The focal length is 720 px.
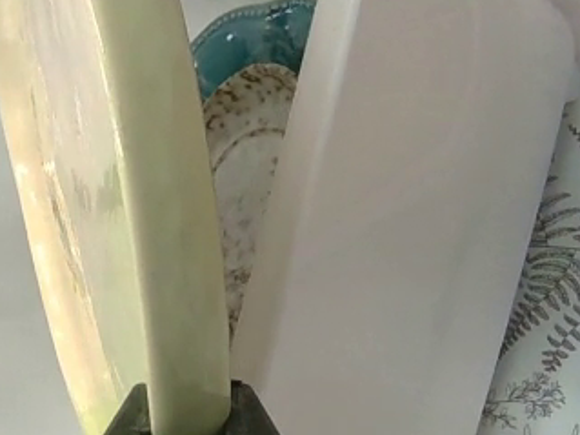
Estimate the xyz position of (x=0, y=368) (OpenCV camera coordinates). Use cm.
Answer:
(-16.6, 8.6, 38.8)

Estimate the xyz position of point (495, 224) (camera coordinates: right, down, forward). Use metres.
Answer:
(0.069, 0.003, 0.255)

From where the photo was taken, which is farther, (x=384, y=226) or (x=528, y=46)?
(x=528, y=46)

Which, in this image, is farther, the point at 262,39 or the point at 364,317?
the point at 262,39

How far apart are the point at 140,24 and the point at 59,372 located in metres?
0.359

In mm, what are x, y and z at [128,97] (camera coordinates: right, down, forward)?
(-21, -16, 94)

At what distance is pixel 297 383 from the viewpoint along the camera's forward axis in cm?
17.5

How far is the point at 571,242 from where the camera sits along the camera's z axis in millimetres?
297

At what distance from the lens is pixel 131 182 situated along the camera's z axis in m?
0.095

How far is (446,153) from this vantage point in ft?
0.716

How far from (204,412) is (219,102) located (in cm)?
24.0

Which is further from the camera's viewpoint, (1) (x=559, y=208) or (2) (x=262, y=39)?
(2) (x=262, y=39)

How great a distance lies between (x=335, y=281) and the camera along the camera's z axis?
0.596 ft

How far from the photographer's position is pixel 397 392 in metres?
0.221

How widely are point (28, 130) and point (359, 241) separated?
0.476ft

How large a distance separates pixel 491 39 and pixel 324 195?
9.2cm

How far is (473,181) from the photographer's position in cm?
23.6

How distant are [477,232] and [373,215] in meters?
0.068

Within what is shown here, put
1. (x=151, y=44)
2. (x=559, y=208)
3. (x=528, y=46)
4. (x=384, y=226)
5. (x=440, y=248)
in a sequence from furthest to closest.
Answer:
(x=559, y=208) → (x=528, y=46) → (x=440, y=248) → (x=384, y=226) → (x=151, y=44)

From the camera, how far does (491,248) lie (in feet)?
0.843

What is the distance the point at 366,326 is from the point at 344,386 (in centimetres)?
1.8

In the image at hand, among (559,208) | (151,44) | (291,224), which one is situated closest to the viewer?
(151,44)

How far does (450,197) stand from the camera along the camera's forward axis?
0.226 meters
